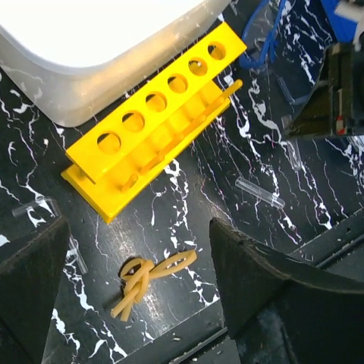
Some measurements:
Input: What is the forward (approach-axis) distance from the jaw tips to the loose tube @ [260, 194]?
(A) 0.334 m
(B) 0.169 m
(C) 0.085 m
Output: B
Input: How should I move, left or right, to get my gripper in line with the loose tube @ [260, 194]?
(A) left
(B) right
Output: B
